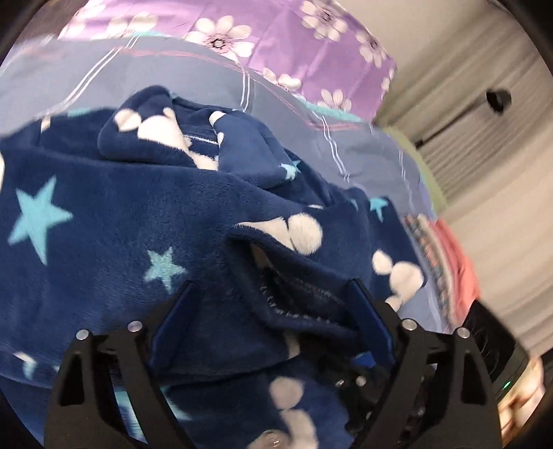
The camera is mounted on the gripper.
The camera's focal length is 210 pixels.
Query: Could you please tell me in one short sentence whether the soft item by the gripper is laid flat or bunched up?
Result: It is bunched up, with several folds and creases.
Query: Depth estimate for the navy fleece garment at column 179, row 207, please. Measure in centimetres. A rough figure will do.
Result: The depth of the navy fleece garment at column 179, row 207 is 12 cm.
Query: Camera-to-blue-grey striped bedspread at column 165, row 66 range (centimetres)? A rough figure will do.
Result: The range from the camera to the blue-grey striped bedspread at column 165, row 66 is 28 cm.
Query: Need depth of the spot at column 189, row 195 from the camera. Measure in centimetres. A rough figure will do.
Result: Measured from the camera, the spot at column 189, row 195 is 12 cm away.
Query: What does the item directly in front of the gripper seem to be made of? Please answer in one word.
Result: Fleece
Query: What's the as-the-crow-flies distance from the blue-grey striped bedspread at column 165, row 66 to the navy fleece garment at column 179, row 207 (centimetres)? A rough figure will do.
Result: The blue-grey striped bedspread at column 165, row 66 and the navy fleece garment at column 179, row 207 sit about 36 cm from each other.
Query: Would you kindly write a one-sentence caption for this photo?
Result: A black gripper reaches towards a navy fleece item with stars and pale spots on a bed.
